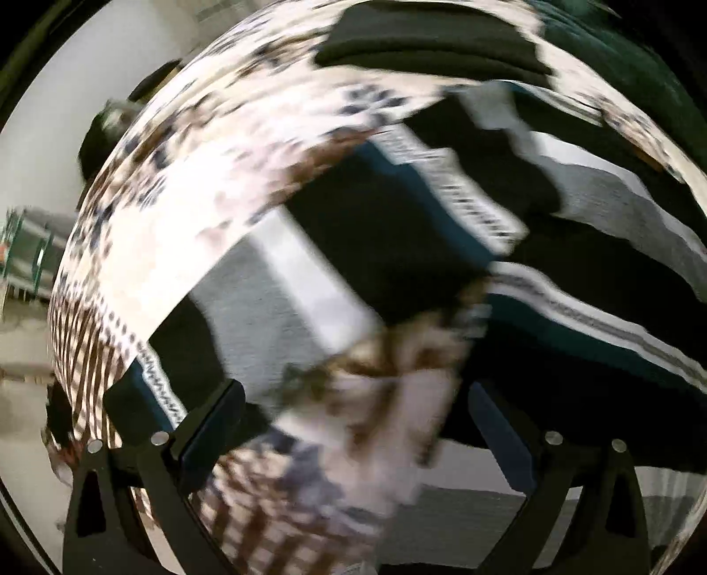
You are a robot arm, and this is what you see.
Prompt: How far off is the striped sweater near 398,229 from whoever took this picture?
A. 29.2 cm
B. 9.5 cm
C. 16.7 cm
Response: C

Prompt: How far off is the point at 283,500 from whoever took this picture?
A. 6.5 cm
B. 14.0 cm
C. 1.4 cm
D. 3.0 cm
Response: B

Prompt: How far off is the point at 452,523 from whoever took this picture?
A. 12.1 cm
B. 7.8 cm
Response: A

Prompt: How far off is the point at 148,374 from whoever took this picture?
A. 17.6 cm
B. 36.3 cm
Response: A

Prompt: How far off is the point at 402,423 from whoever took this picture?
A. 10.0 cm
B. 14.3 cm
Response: B

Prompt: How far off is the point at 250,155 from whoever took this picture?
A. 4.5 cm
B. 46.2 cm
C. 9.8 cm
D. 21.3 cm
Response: D

